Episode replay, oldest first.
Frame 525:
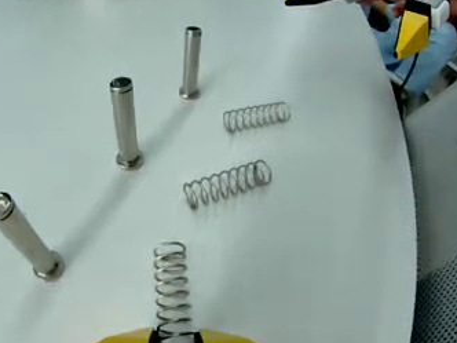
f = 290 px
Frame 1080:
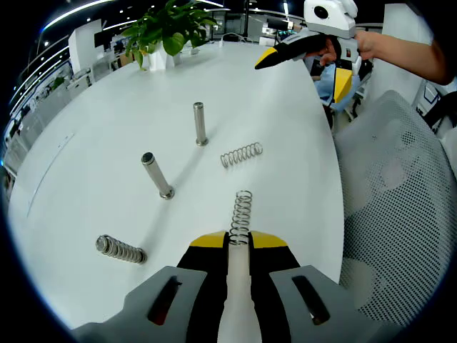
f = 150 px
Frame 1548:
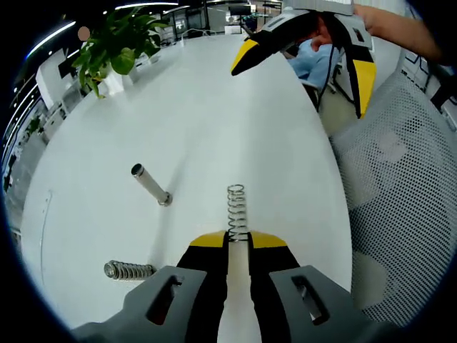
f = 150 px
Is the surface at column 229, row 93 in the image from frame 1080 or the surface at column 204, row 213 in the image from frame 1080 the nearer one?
the surface at column 204, row 213 in the image from frame 1080
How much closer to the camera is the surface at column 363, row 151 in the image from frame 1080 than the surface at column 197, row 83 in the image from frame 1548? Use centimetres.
13.5 cm
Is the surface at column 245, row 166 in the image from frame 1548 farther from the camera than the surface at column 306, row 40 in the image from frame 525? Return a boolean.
false
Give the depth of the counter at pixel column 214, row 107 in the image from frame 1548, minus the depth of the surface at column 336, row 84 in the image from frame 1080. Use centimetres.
11.8 cm
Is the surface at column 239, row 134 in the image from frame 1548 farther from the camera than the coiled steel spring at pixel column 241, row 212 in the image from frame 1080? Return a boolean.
true
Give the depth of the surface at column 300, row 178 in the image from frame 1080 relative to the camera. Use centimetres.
17.4 cm
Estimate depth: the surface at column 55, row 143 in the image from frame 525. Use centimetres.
17.4 cm
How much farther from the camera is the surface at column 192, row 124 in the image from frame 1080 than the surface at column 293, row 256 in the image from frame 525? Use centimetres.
7.2 cm
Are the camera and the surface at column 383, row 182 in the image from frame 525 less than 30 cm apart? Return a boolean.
true
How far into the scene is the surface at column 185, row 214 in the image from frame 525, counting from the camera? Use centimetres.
15.7 cm
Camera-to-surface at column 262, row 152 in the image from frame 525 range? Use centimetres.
20.1 cm
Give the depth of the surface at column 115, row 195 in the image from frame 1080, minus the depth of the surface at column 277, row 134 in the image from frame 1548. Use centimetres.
-5.8 cm
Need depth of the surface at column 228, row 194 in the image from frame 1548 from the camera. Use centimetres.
15.1 cm
